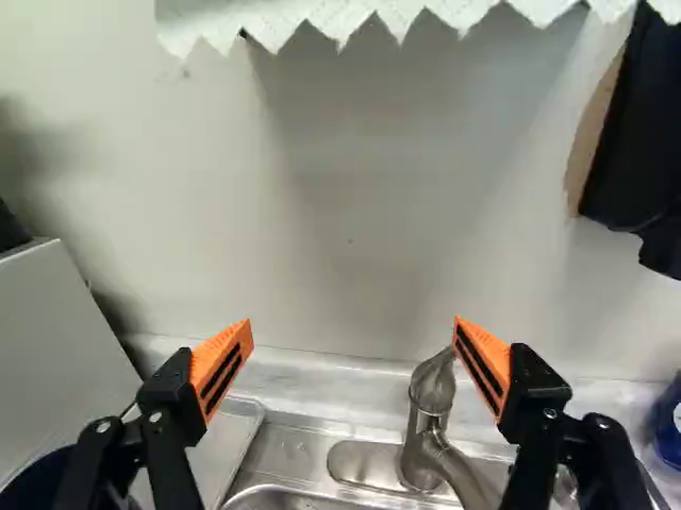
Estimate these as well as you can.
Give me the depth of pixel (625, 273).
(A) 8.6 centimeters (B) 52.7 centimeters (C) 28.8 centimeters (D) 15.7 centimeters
(C) 28.8 centimeters
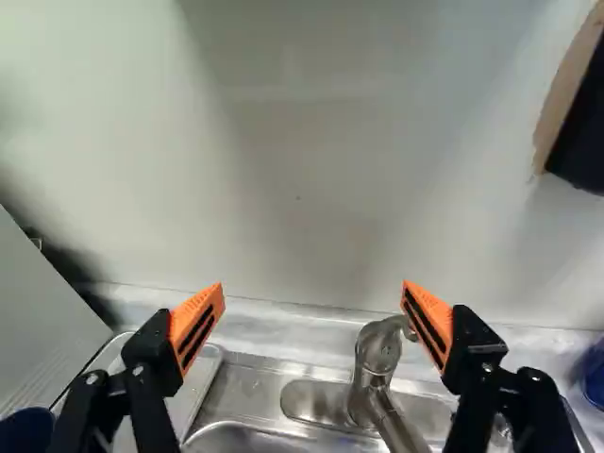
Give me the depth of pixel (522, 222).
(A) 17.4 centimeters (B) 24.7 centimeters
(B) 24.7 centimeters
